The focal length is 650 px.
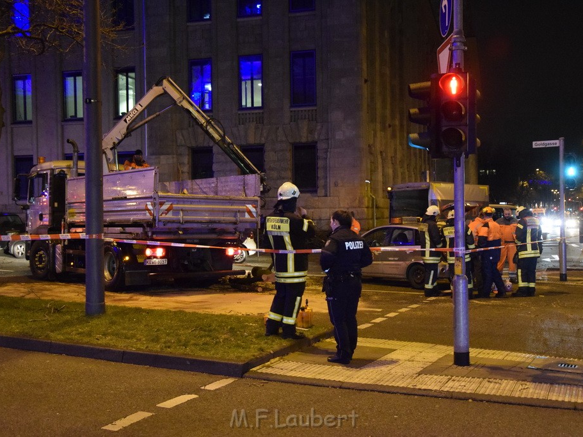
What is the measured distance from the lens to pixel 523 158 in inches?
2819

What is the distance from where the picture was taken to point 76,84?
1196 inches

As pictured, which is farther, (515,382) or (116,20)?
(116,20)

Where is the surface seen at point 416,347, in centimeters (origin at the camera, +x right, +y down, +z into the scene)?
(157, 161, 814)

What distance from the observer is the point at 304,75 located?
2711 cm

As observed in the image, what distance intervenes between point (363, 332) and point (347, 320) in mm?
2200

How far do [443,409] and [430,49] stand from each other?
131ft

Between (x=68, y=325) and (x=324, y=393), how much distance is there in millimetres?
4450

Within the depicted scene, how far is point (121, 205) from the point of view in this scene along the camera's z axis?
13.6 m

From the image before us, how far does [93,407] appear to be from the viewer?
18.9 ft

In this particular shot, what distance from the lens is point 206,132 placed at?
16.8 metres

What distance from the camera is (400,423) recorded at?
17.3 feet

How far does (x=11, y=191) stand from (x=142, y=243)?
21.3m

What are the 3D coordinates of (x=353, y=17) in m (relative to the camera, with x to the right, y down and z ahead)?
(2.48, -8.04, 26.12)

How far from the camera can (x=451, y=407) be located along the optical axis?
224 inches

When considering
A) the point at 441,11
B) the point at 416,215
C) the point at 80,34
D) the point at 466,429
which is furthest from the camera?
the point at 416,215

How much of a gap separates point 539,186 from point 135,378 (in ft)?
182

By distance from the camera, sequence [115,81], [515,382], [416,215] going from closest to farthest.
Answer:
[515,382], [416,215], [115,81]

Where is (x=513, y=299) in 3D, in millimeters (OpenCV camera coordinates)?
(4327, 1571, 12704)

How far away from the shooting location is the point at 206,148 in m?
28.3

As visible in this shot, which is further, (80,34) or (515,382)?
(80,34)

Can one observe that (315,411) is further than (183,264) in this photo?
No

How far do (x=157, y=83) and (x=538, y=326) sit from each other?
11.1m
